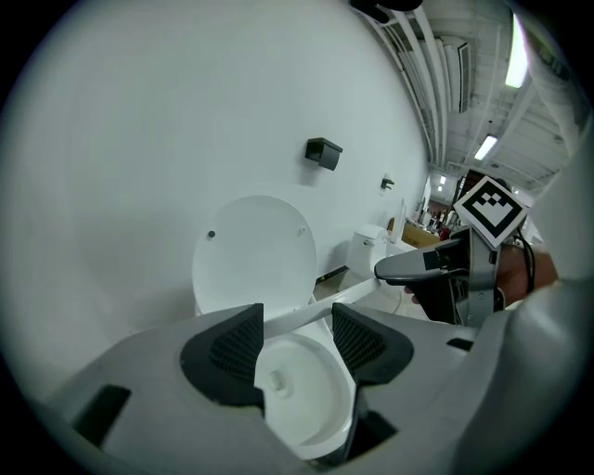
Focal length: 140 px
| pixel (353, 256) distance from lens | 1052 mm |
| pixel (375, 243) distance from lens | 944 mm |
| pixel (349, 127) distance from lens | 770 mm |
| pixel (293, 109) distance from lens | 525 mm |
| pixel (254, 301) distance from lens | 383 mm |
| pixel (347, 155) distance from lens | 866 mm |
